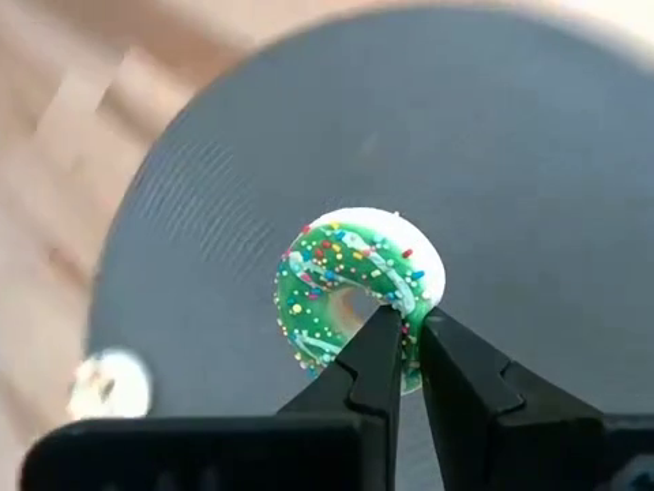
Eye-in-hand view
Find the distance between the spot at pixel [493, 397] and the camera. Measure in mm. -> 60 mm.
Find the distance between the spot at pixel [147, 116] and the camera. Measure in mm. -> 290 mm.
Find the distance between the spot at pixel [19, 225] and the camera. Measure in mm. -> 337 mm.
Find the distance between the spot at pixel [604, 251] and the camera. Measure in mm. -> 173 mm.
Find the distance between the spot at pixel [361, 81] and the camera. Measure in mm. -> 225 mm.
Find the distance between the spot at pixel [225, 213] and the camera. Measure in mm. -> 256 mm.
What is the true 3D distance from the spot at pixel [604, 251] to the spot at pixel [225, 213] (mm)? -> approx 192 mm
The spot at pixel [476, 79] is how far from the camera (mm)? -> Maybe 200 mm.
